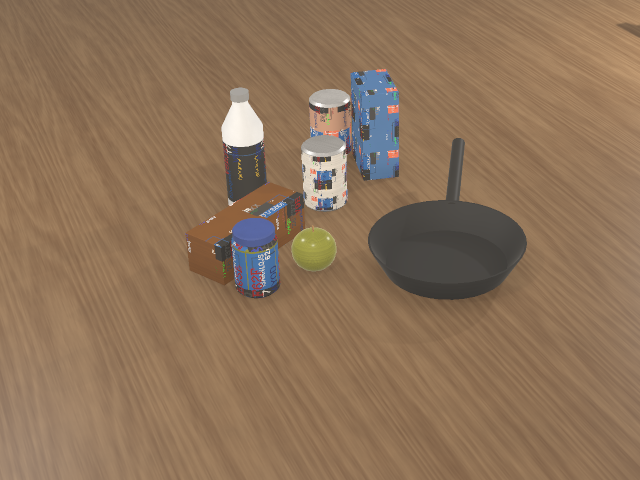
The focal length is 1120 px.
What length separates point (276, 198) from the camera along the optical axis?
177.8 cm

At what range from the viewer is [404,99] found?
88.26 inches

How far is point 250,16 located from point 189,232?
3.630ft

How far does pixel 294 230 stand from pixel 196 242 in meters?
0.181

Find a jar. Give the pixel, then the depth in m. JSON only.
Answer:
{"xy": [255, 258], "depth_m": 1.621}

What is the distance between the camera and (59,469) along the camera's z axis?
4.489 ft

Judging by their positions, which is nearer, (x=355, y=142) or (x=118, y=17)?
(x=355, y=142)

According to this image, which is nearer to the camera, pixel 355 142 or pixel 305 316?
pixel 305 316

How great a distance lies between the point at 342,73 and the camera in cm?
236.4

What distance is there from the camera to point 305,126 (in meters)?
2.154

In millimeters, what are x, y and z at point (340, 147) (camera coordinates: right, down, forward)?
(34, -151, 1832)

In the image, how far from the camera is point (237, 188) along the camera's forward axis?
1.863 m

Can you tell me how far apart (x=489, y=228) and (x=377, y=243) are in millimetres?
185

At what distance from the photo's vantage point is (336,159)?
182.5 cm

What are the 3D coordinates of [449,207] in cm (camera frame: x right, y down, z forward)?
(20.8, -5.2, 179.9)

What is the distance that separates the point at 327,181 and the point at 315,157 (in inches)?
1.87

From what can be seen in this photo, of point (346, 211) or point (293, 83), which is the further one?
point (293, 83)

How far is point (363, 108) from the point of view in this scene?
6.193 ft
